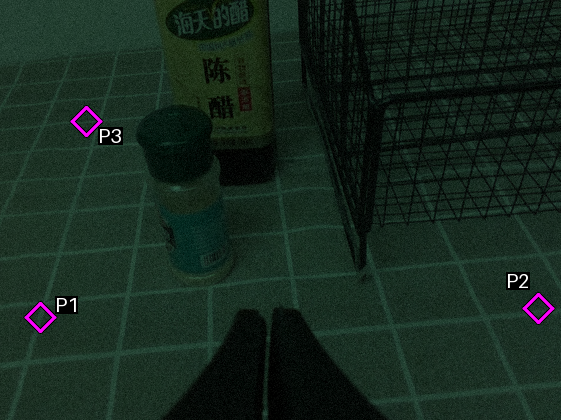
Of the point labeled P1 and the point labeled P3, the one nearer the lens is the point labeled P1.
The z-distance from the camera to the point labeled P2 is 28.1 cm.
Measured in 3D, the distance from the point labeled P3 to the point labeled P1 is 21.1 cm.
